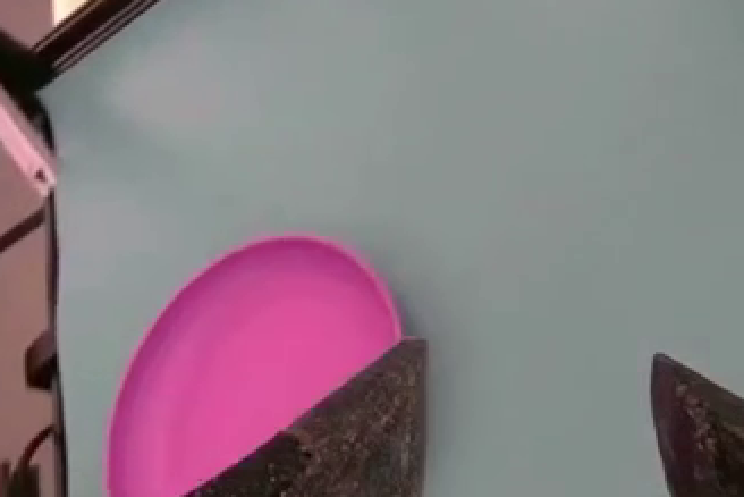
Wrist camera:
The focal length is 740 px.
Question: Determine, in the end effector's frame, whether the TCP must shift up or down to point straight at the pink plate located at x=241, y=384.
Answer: Shift down.

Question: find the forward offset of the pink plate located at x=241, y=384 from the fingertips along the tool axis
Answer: I'd say 27.1 cm.

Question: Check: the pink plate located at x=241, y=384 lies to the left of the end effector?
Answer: Yes.

